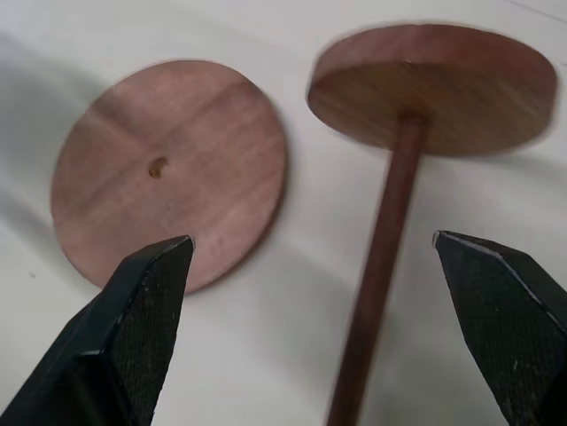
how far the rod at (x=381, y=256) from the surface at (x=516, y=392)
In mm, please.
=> 71 mm
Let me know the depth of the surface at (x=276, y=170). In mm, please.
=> 188 mm
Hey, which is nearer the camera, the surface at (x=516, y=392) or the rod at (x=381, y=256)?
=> the surface at (x=516, y=392)
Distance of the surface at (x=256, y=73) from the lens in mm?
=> 219 mm
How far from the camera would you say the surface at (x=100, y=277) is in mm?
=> 191 mm
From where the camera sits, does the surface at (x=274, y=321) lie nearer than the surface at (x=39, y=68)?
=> yes
